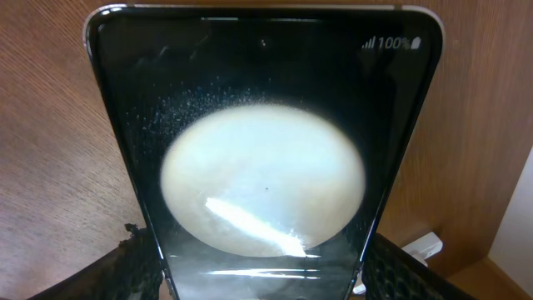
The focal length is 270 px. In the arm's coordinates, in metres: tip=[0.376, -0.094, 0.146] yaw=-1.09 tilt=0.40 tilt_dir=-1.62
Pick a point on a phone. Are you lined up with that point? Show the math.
Phone: at (196, 65)
Spot straight below the gripper: (264, 246)
Error right in the picture ≈ -0.013 m
Error up in the picture ≈ 0.063 m
Picture right, in the arm's axes = (cos(yaw), sin(yaw)) = (cos(-1.09), sin(-1.09)) = (0.462, -0.887)
Picture up, in the arm's axes = (-sin(yaw), cos(yaw)) = (0.887, 0.462)
Move = error right × picture right + error up × picture up = -0.013 × (0.462, -0.887) + 0.063 × (0.887, 0.462) = (0.050, 0.041) m
Target = tip + move = (0.376, -0.094) + (0.050, 0.041) = (0.426, -0.053) m
Length of the move = √(0.050² + 0.041²) = 0.065 m
Lined up (within 0.02 m)? 0.065 ≥ 0.02, so no
